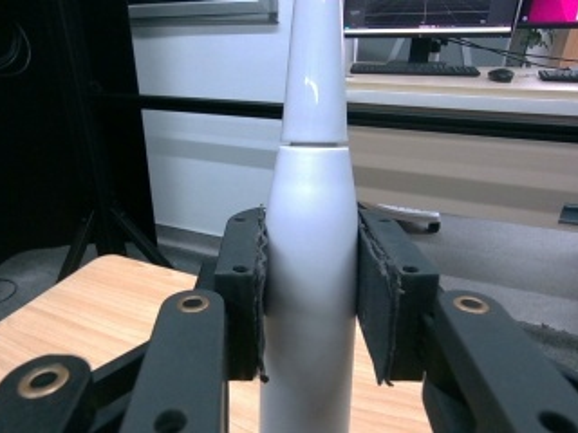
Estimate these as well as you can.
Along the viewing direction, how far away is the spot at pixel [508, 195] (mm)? That's 1276 mm.
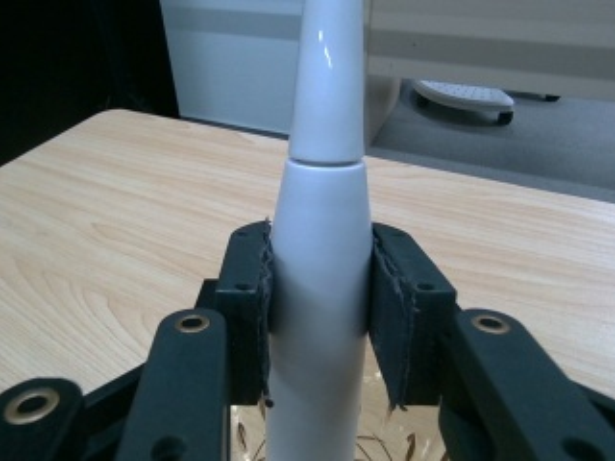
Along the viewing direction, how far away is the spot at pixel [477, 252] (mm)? That's 298 mm.
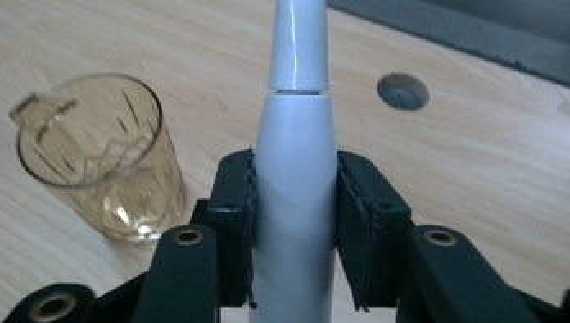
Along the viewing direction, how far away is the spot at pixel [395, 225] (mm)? That's 75 mm.
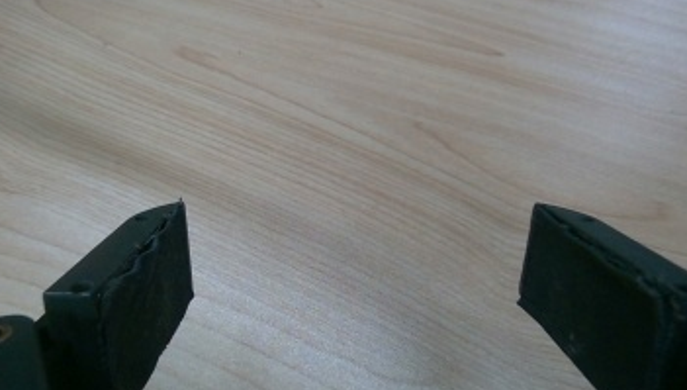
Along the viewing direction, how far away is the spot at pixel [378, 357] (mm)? That's 133 mm.
